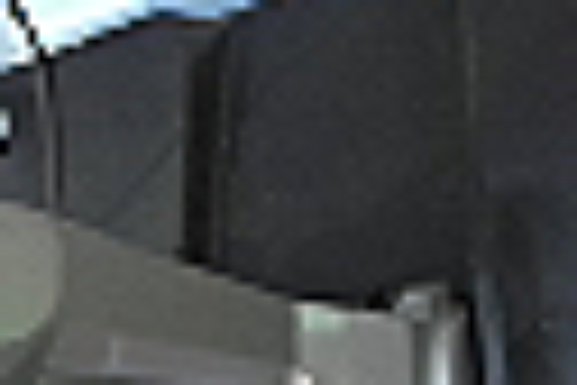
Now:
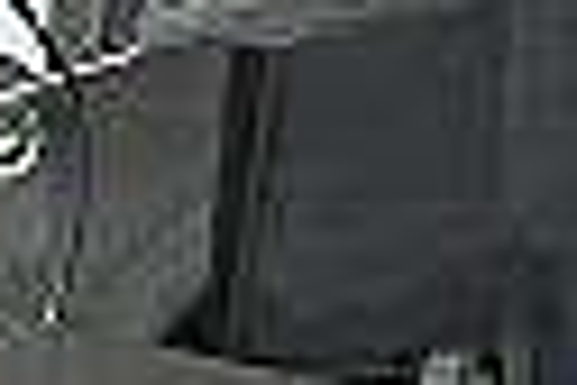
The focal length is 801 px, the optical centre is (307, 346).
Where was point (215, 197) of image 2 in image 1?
[181, 166]
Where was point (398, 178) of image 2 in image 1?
[361, 135]
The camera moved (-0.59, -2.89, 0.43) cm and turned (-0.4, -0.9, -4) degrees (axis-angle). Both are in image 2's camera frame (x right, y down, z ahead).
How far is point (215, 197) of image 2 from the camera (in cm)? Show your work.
In image 1: (181, 166)
Lens distortion: small
Corrected for the turn = (181, 166) rotated by (0.4, 0.9, 4) degrees = (207, 153)
Disparity in y = 153 - 197 = -44 px
Pixels from centre = 153 - 346 = -193 px
Depth = (focal length * move down - pixels from centre * move ahead) / disparity = (801 * (-2.89) - (-193) * 0.43) / (-44) = (-2314.89 - (-82.99)) / (-44) = -2231.9 / (-44) = 50.7 cm
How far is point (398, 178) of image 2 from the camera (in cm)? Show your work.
In image 1: (361, 135)
Lens distortion: small
Corrected for the turn = (361, 135) rotated by (0.4, 0.9, 4) degrees = (389, 133)
Disparity in y = 133 - 178 = -45 px
Pixels from centre = 133 - 346 = -213 px
Depth = (focal length * move down - pixels from centre * move ahead) / disparity = (801 * (-2.89) - (-213) * 0.43) / (-45) = (-2314.89 - (-91.59)) / (-45) = -2223.3 / (-45) = 49.4 cm
